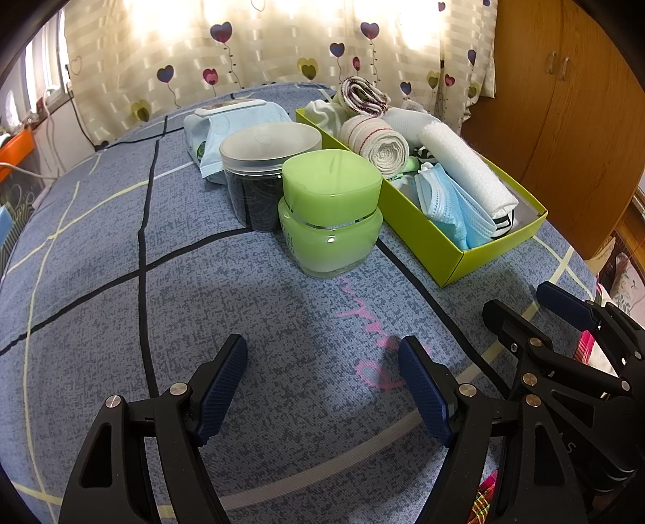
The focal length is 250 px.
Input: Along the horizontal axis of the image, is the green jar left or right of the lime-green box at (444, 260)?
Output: left
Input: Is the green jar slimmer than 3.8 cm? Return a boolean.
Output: false
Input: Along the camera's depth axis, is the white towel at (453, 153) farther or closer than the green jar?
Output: farther
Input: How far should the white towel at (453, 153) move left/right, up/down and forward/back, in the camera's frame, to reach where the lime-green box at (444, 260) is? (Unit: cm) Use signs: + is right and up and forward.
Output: [-3.5, -9.0, -3.1]
